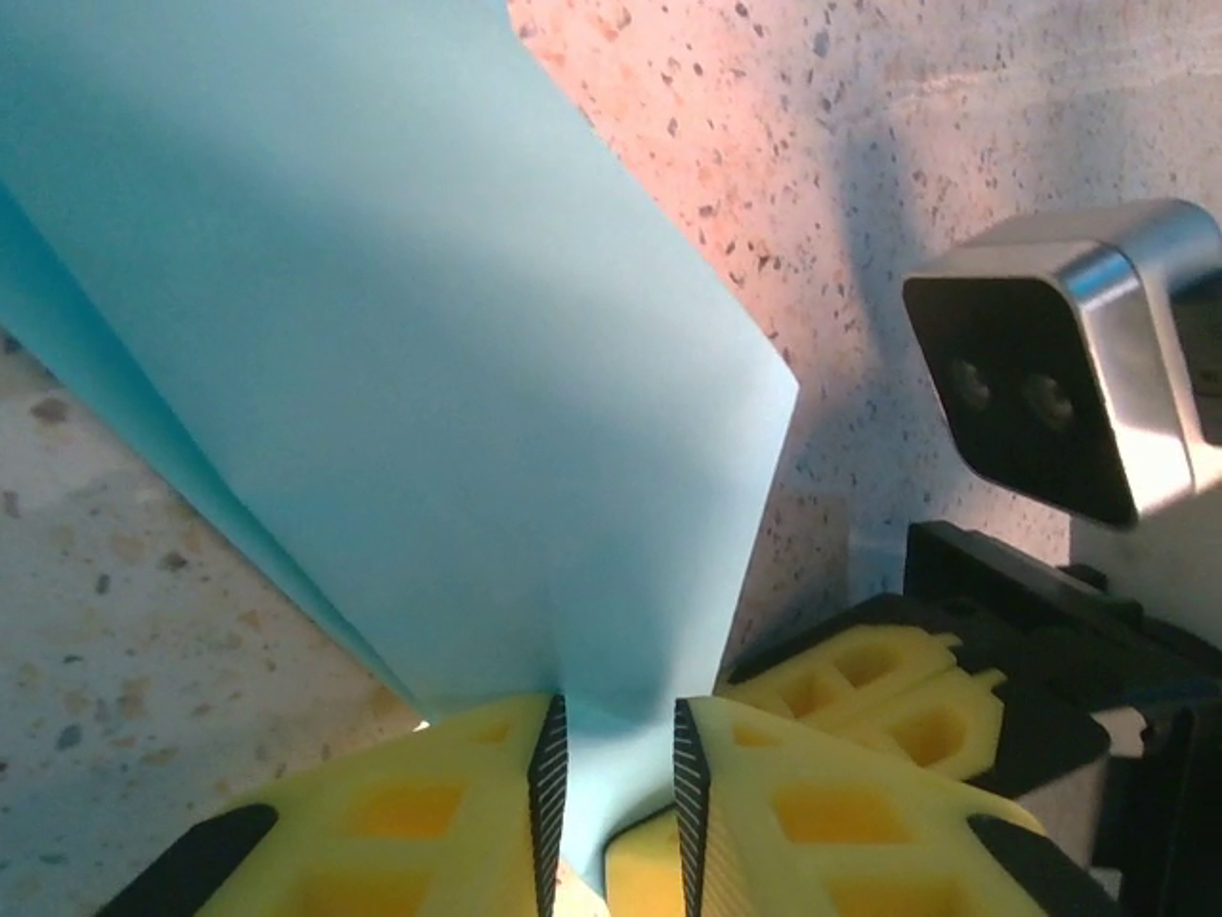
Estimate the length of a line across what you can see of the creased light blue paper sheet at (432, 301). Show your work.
True size: about 6.4 cm
Edge pixels: (219, 526), (591, 134)
Size in pixels = sqrt((591 - 219)^2 + (526 - 134)^2) = 540 px
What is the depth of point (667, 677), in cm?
11.6
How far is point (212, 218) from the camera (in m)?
0.068
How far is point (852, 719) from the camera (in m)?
0.114
